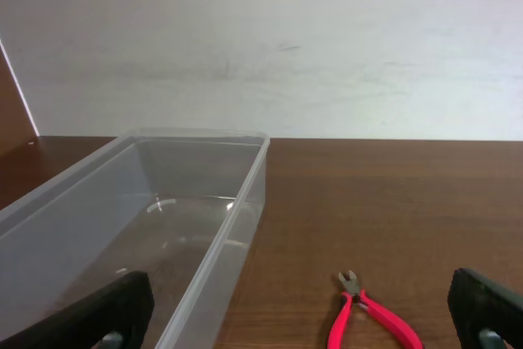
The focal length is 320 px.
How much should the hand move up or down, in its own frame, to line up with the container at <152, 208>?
Down 156 mm
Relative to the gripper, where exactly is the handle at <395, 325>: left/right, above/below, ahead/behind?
Right 78 mm / down 158 mm / forward 111 mm
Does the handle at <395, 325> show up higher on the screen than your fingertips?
No
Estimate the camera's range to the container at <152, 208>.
424 mm
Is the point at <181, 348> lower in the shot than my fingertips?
Yes
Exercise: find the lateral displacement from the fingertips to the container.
Left 204 mm
